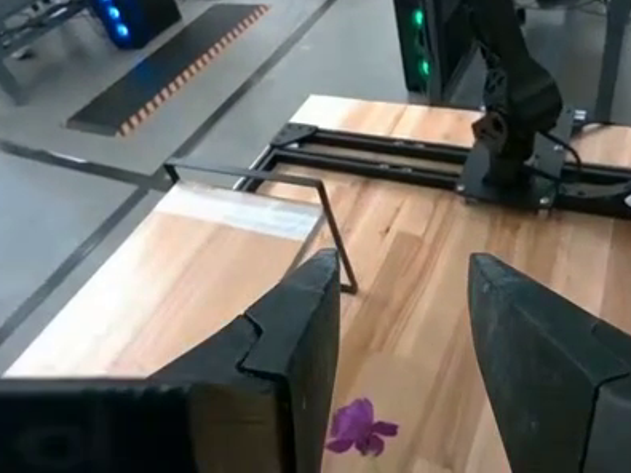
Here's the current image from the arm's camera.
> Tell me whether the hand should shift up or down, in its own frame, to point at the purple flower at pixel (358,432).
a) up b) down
b
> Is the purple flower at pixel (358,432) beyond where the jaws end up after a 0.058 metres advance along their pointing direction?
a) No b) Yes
b
